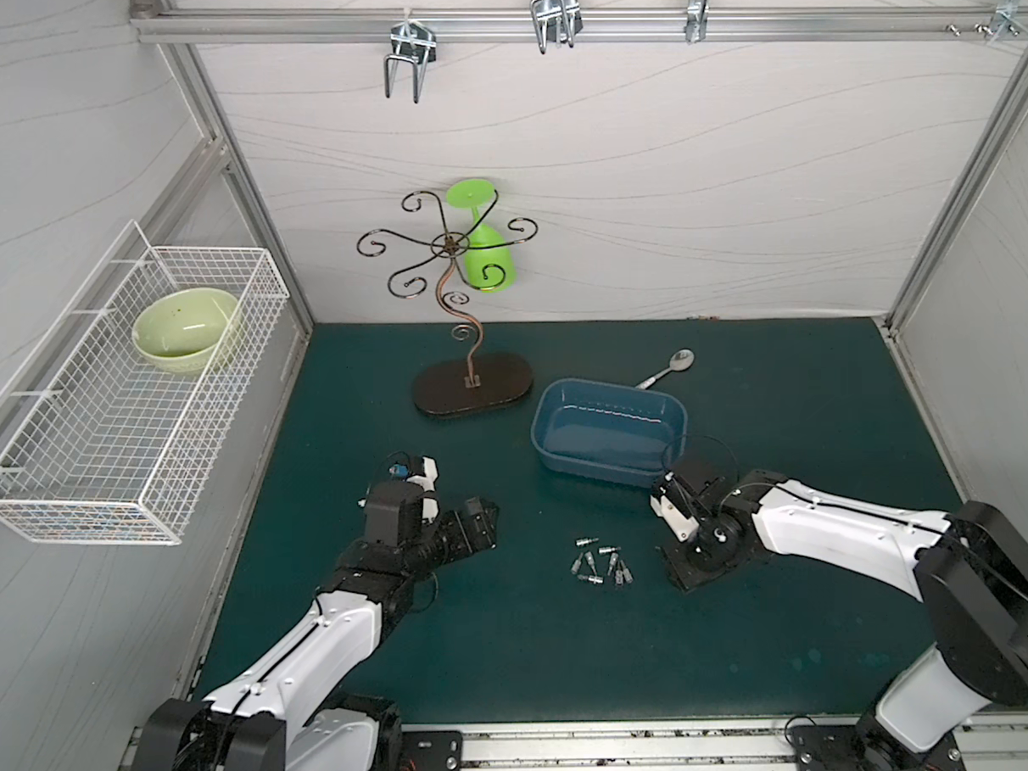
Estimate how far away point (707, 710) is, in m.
0.792
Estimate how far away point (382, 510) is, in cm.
67.2
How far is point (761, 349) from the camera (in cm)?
121.2
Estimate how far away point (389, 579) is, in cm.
65.1
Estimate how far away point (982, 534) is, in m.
0.480
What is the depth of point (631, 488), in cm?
100.0
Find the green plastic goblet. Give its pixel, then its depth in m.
(488, 265), 0.846 m
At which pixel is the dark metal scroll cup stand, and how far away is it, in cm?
(449, 393), 109.3 cm
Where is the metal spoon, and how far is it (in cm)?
(682, 359), 116.1 cm
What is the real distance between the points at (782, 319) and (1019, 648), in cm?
88.2
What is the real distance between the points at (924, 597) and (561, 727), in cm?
49.9
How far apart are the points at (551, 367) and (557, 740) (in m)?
0.611
